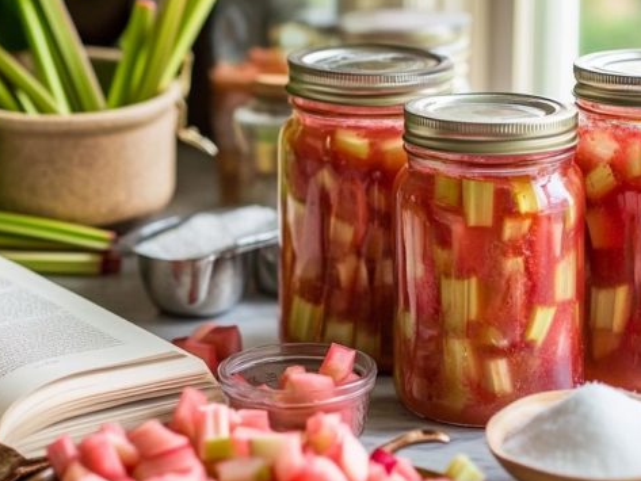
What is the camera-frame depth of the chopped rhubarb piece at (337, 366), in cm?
122.3
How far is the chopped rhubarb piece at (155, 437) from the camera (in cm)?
110.7
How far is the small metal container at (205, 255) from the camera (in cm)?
142.4
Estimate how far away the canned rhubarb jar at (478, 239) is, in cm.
120.7
